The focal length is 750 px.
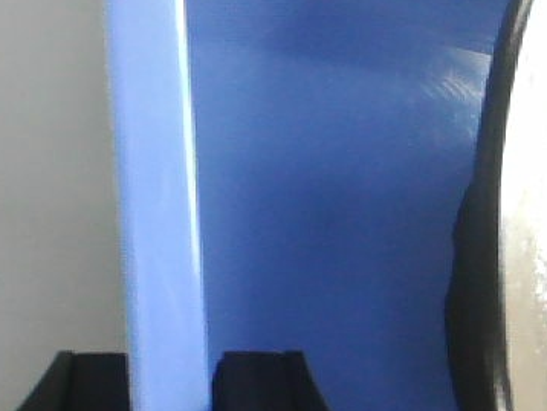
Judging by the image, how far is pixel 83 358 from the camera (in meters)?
0.10

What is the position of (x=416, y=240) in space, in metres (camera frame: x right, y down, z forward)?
(0.042, 0.011, 0.231)

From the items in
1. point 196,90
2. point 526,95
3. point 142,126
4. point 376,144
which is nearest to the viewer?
point 142,126

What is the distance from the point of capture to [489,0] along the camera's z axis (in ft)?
0.74

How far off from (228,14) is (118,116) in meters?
0.10

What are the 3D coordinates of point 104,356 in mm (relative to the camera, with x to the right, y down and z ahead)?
(-24, 22, 104)

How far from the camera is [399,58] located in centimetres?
23.2

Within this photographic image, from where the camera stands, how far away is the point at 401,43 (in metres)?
0.23

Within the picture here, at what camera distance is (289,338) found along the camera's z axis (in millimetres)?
210

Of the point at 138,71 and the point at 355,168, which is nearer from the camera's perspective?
the point at 138,71

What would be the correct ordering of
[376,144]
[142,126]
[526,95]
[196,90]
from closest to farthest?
[142,126], [526,95], [196,90], [376,144]

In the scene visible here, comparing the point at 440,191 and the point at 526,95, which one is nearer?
the point at 526,95

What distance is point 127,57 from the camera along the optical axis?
10.6 centimetres

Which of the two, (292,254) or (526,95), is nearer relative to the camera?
(526,95)

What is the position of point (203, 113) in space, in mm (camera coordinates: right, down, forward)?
(-19, -25, 201)

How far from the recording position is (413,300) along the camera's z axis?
22.7cm

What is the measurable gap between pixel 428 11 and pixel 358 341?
9.7 cm

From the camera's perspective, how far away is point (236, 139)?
208mm

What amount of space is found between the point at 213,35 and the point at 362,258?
0.08m

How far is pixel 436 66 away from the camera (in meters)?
0.24

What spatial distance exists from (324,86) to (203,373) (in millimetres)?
141

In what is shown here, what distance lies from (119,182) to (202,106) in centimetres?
9.7
